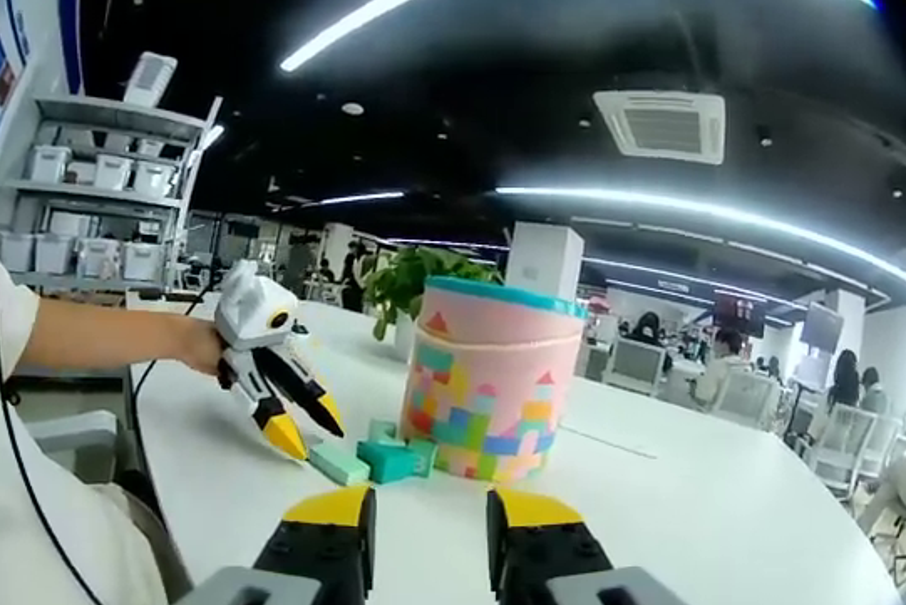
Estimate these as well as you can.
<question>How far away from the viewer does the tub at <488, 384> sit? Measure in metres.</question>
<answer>0.339</answer>
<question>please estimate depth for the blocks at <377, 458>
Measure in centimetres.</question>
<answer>31.7</answer>
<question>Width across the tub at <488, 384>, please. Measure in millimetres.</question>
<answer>178</answer>
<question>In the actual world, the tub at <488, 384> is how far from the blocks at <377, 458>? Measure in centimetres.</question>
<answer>12.9</answer>
